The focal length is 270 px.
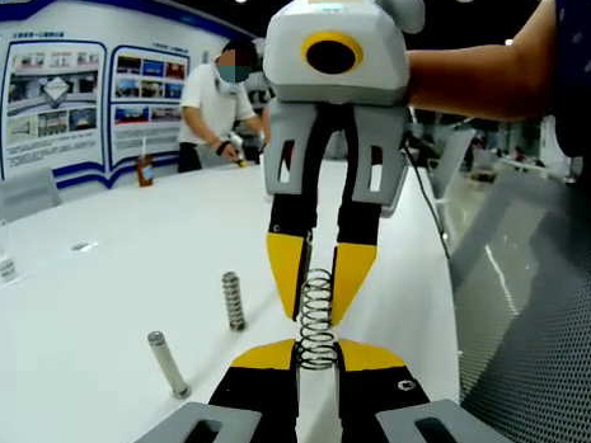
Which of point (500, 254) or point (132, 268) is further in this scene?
point (132, 268)

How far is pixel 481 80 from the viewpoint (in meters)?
0.197

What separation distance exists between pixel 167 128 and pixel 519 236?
2809mm

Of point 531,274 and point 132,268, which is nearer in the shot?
point 531,274

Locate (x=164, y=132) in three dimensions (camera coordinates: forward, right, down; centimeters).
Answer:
(235.6, -131.4, -87.3)

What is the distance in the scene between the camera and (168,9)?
6.031 feet

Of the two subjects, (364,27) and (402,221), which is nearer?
(364,27)

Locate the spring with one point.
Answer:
(315, 315)

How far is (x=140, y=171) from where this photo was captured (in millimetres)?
949

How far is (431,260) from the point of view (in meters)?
0.361

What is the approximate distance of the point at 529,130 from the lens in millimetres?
3511

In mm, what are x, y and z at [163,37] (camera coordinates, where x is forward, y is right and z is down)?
(1948, -1326, -1782)

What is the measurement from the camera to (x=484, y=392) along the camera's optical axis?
145 mm

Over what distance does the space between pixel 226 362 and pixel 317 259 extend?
0.691 feet

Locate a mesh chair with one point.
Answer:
(554,323)

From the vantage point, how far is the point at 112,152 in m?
1.887

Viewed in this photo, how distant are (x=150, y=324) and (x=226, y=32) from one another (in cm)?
356.0

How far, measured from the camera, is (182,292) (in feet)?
0.960

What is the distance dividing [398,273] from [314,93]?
0.272m
